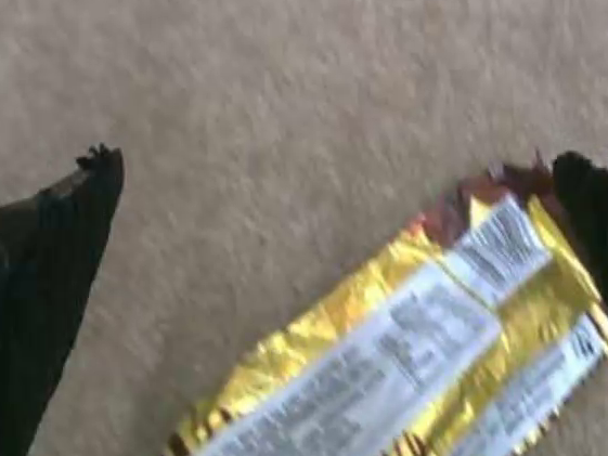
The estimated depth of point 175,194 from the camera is 20.3 centimeters.
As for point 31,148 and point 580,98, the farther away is point 580,98.
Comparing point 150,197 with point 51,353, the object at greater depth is point 150,197.
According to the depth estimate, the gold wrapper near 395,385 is 17.8 centimeters from the camera.
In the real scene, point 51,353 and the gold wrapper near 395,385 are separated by 11.5 centimeters, point to point.
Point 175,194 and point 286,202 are 4.3 centimeters apart.
